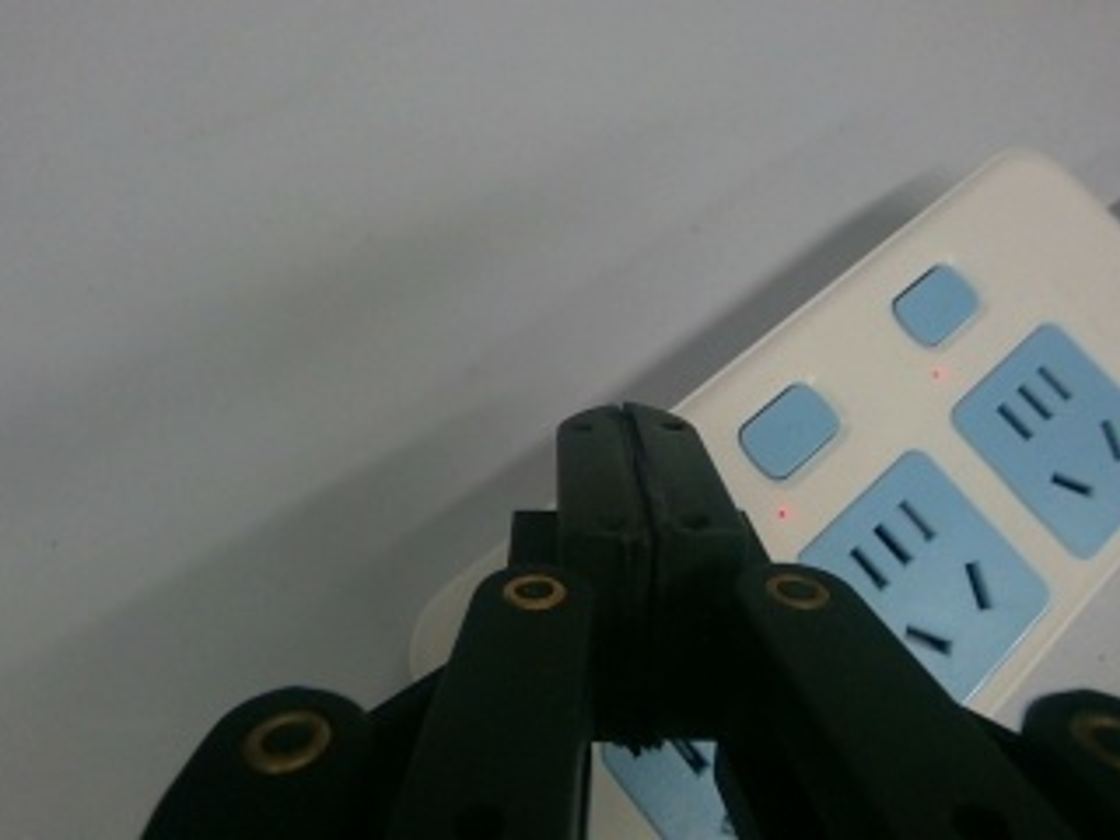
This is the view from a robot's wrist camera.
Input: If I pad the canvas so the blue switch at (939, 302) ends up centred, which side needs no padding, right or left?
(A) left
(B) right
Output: (A) left
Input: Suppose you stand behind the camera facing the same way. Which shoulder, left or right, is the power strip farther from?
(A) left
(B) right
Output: (A) left
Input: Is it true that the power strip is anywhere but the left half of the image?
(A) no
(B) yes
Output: (B) yes
